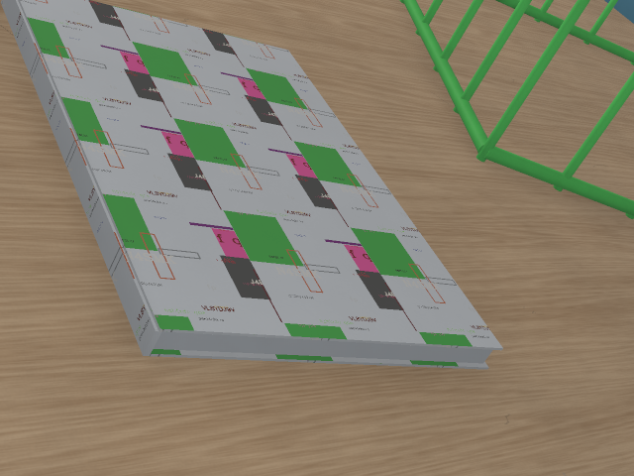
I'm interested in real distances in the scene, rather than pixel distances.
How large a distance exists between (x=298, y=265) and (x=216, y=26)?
0.20m

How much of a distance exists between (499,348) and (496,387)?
1.4 cm

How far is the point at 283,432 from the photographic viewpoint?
29.6 cm

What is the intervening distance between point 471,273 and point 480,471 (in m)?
0.12

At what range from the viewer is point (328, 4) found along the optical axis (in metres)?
0.62

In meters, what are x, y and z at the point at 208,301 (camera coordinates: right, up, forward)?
(-0.032, -0.019, 0.310)

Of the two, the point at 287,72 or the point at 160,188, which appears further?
the point at 287,72

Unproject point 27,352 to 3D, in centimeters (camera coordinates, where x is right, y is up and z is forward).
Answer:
(-7.6, -3.0, 27.4)

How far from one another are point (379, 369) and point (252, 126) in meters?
0.12

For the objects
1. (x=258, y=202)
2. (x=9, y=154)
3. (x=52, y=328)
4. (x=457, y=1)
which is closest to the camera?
(x=52, y=328)

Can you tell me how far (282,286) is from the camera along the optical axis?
33.5 centimetres

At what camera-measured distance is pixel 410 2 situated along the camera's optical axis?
672 mm

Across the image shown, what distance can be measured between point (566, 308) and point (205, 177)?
0.17m

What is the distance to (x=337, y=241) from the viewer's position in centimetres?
37.5

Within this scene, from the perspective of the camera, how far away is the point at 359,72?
55.1cm

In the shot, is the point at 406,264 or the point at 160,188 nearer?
the point at 160,188

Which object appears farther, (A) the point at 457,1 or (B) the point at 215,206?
(A) the point at 457,1

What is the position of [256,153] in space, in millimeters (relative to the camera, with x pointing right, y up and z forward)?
(-23, 32, 399)

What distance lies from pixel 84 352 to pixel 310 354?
0.248ft

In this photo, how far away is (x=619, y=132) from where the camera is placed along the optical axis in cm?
68.6

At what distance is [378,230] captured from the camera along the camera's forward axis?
1.299ft

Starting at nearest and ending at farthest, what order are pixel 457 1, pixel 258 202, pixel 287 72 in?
pixel 258 202, pixel 287 72, pixel 457 1

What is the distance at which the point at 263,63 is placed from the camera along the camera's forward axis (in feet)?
1.55
